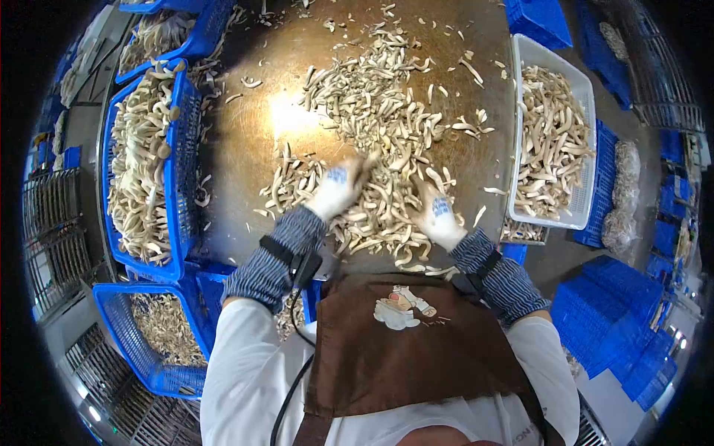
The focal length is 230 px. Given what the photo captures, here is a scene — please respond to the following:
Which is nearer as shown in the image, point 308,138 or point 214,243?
point 308,138

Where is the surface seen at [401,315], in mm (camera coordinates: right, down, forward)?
(50, 146, 337)

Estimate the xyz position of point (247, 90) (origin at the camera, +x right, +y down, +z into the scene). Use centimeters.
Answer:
(-32.6, -35.3, 46.9)

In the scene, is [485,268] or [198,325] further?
[198,325]

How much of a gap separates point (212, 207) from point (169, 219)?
170 millimetres

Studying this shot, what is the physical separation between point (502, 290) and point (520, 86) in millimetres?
547

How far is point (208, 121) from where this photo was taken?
48.2 cm

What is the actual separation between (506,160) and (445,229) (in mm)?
301

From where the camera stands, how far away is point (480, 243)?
1.334ft

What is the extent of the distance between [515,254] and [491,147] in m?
1.018

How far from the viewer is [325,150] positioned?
20.27 inches

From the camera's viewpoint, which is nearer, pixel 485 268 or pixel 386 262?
pixel 485 268

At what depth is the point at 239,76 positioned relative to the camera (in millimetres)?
456

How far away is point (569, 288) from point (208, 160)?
249.6cm

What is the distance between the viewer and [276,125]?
0.499 m

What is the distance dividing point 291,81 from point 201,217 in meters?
0.464

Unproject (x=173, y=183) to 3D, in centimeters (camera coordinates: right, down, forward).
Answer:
(-46.1, -9.2, 38.0)

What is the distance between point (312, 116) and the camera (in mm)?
495

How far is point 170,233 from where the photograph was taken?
386 mm

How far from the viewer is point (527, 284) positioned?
34.2 centimetres

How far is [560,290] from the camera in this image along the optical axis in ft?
4.539
